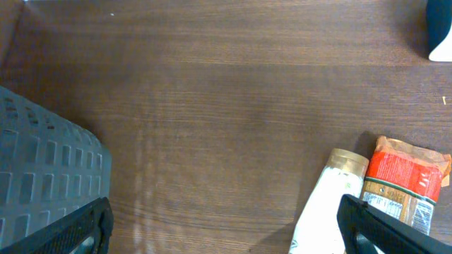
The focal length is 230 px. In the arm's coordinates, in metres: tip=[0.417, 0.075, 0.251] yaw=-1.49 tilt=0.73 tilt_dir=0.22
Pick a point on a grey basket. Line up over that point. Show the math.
Grey basket: at (55, 158)
Going straight down, the gripper lands at: (247, 195)
Gap right in the image ≈ -0.200 m
Gap up in the image ≈ 0.038 m
Image right, in the arm's axes = (cos(yaw), sin(yaw)) = (cos(-1.49), sin(-1.49)) = (0.081, -0.997)
Image up, in the arm's axes = (-sin(yaw), cos(yaw)) = (0.997, 0.081)
Move = gap right × image right + gap up × image up = -0.200 × (0.081, -0.997) + 0.038 × (0.997, 0.081) = (0.022, 0.202) m
Target = tip + move = (0.417, 0.075) + (0.022, 0.202) = (0.439, 0.277) m
Distance to move = √(0.022² + 0.202²) = 0.203 m
Lined up already (within 0.02 m)? 0.203 ≥ 0.02, so no
